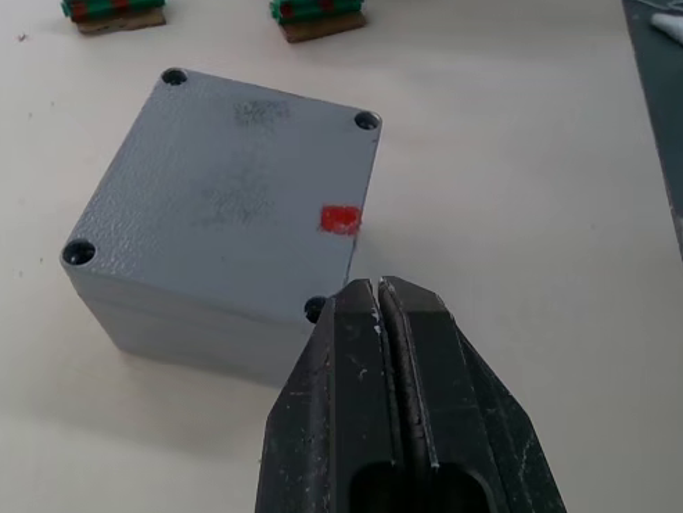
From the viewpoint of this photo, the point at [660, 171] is 22 cm away.
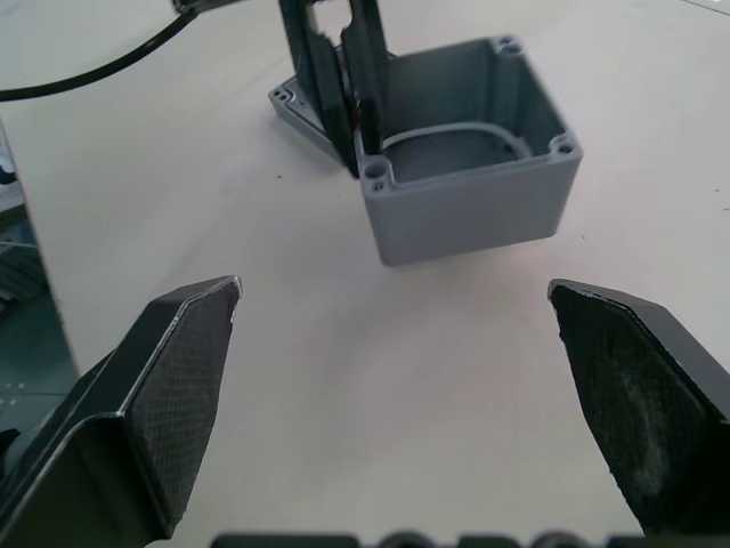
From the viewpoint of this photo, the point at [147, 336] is 7 cm away.
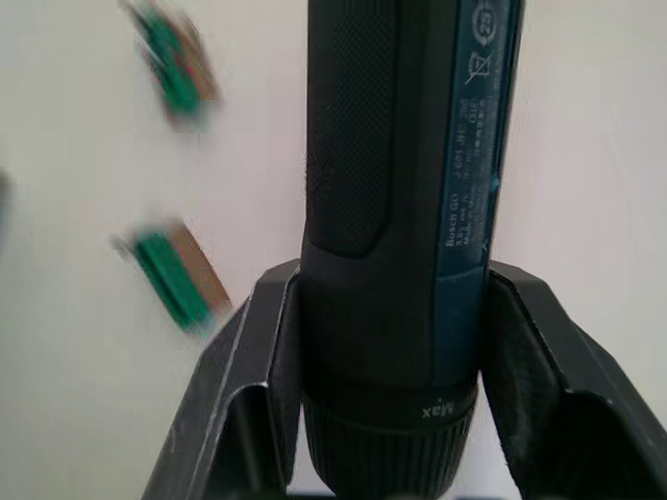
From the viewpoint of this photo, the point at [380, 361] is 7 cm away.
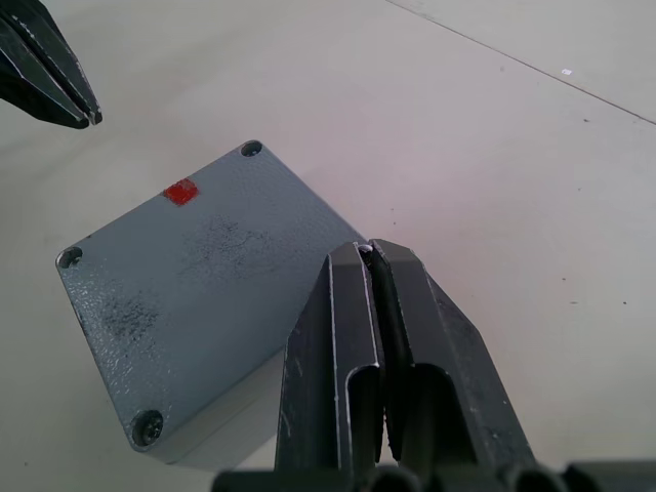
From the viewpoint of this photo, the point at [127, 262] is 12 cm away.
